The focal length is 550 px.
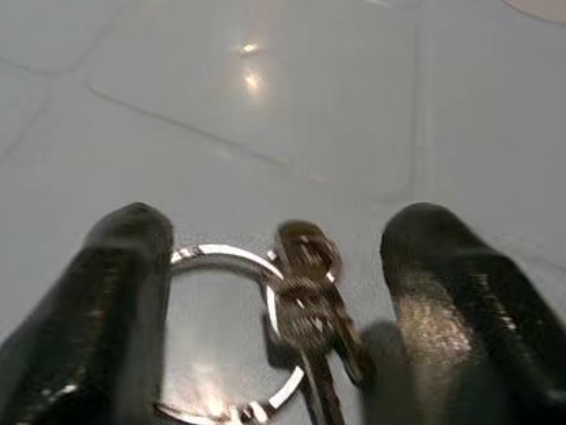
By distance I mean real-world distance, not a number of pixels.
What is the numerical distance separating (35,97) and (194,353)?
93mm

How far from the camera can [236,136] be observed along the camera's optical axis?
0.16m

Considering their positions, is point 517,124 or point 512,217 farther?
point 517,124

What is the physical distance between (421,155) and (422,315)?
0.09 m

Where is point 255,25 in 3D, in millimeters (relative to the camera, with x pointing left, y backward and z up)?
(10, -198, 69)

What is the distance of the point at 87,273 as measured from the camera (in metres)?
0.07

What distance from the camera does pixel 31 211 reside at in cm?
12.6

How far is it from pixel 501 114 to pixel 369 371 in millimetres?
110

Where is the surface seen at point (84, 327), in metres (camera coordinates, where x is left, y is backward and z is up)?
(0.023, -0.063, -0.014)

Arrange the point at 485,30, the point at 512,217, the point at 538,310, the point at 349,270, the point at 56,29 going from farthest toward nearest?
the point at 485,30, the point at 56,29, the point at 512,217, the point at 349,270, the point at 538,310

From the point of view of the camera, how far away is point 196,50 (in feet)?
0.60

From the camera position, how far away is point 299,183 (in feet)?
0.48

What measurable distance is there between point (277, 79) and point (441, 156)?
57 millimetres

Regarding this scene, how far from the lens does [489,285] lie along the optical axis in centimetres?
7.4

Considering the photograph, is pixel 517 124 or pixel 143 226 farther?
pixel 517 124

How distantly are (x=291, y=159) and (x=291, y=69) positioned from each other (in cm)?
4.4

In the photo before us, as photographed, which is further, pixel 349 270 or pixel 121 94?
pixel 121 94

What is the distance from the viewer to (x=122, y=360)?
62 millimetres

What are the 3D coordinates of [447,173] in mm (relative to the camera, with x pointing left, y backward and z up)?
(-46, -160, 11)

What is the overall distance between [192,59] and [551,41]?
0.473 feet

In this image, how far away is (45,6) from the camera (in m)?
0.18

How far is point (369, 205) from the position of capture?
146 mm

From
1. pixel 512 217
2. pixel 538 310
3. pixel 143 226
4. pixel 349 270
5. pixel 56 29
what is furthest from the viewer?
pixel 56 29
